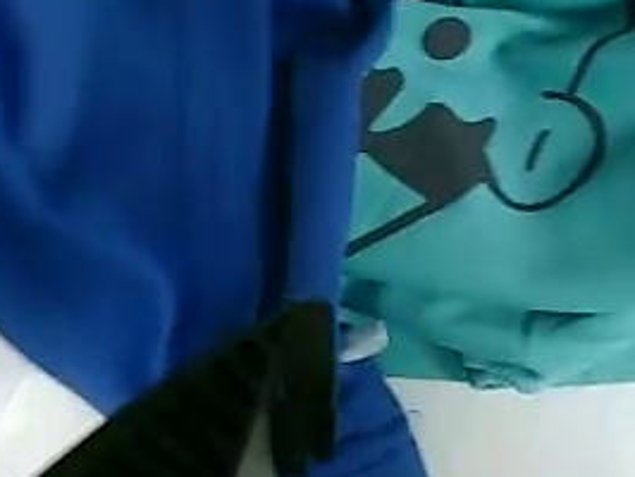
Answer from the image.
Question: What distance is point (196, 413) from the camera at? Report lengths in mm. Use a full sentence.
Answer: The z-distance from the camera to point (196, 413) is 112 mm.

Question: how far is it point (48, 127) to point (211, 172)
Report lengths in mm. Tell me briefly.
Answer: Straight-line distance, point (48, 127) to point (211, 172): 34 mm.

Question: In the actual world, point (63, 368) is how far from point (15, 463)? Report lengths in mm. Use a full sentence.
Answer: The segment joining point (63, 368) and point (15, 463) has a length of 51 mm.

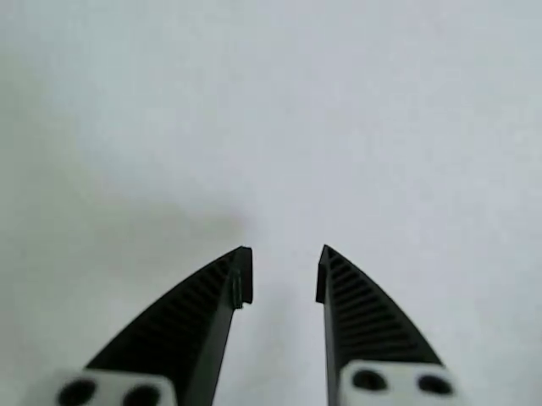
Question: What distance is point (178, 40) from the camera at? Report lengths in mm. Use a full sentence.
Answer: The z-distance from the camera to point (178, 40) is 159 mm.

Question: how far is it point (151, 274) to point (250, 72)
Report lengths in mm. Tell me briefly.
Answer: Straight-line distance, point (151, 274) to point (250, 72): 100 mm.

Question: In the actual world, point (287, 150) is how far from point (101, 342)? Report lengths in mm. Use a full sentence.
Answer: The segment joining point (287, 150) and point (101, 342) has a length of 128 mm.

